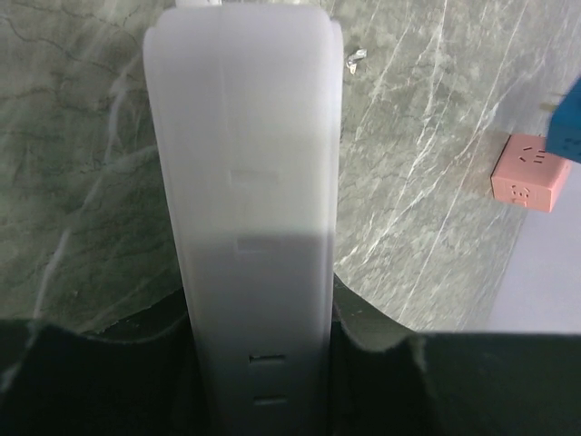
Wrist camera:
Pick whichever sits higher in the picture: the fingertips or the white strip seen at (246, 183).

the white strip seen at (246, 183)

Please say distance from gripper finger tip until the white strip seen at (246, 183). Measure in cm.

about 8.8 centimeters

